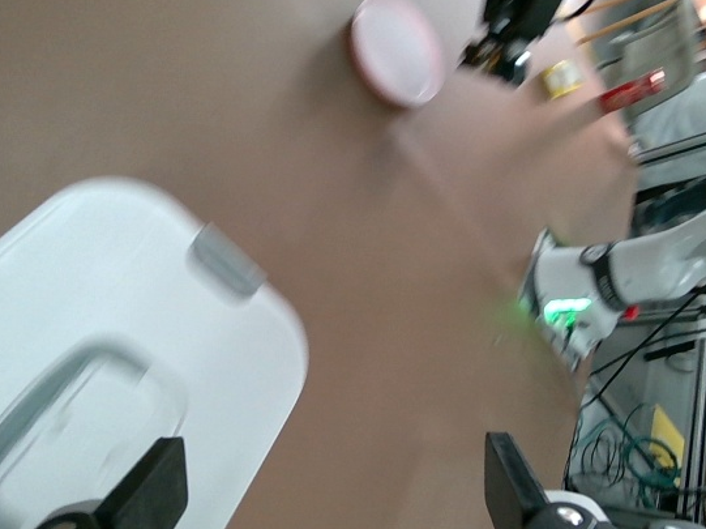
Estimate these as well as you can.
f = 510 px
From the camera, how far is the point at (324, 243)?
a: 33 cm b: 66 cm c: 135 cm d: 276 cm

b

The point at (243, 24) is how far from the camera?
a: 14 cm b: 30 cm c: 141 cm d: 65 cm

d

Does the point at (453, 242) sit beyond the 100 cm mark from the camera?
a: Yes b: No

b

